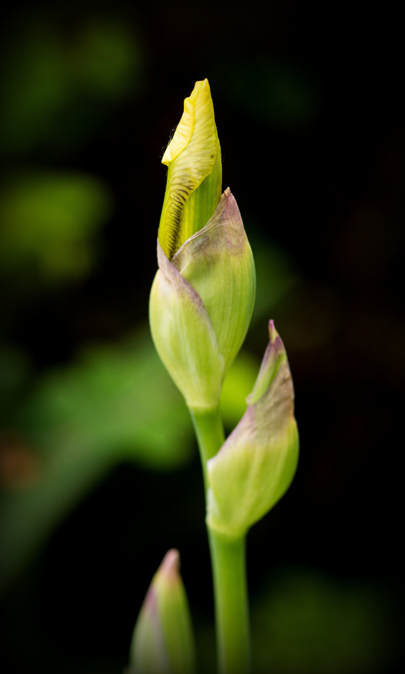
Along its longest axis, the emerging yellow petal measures 1.9 inches.
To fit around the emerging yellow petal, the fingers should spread 0.6 inches.
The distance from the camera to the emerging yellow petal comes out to 9.3 inches.
